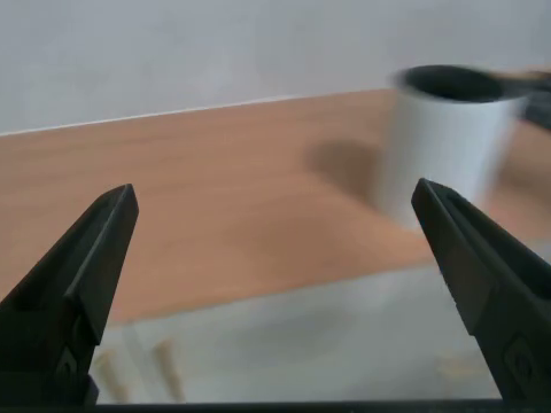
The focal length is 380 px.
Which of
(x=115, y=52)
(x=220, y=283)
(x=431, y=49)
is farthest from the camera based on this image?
(x=431, y=49)

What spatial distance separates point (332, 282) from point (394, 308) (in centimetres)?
20.0

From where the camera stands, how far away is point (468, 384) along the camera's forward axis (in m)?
0.824

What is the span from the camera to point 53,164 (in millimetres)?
710

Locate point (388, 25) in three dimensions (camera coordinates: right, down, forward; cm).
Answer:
(28.4, -45.7, 95.4)

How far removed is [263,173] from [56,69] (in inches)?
20.83

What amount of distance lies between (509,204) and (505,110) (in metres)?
0.222

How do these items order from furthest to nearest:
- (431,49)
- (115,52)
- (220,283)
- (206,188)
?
(431,49)
(115,52)
(206,188)
(220,283)

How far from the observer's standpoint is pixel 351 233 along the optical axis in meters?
0.559

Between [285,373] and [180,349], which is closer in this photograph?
[180,349]

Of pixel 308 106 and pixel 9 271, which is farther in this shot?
pixel 308 106

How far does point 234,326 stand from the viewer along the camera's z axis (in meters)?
0.524

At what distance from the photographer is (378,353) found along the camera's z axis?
75.4 cm

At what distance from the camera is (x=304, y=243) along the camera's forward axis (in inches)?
21.20

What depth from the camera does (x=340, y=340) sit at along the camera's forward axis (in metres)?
0.658

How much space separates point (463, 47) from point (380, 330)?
2.761 ft

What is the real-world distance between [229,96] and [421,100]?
582 mm

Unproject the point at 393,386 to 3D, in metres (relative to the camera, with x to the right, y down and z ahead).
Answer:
(0.280, 0.430, 0.890)

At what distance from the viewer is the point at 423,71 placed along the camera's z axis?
1.748ft

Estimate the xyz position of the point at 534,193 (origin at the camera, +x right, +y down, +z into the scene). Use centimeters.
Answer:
(44.1, -2.2, 65.5)

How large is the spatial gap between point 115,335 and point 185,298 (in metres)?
0.104

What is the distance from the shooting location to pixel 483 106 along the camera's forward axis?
0.448 m

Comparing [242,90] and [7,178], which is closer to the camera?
[7,178]
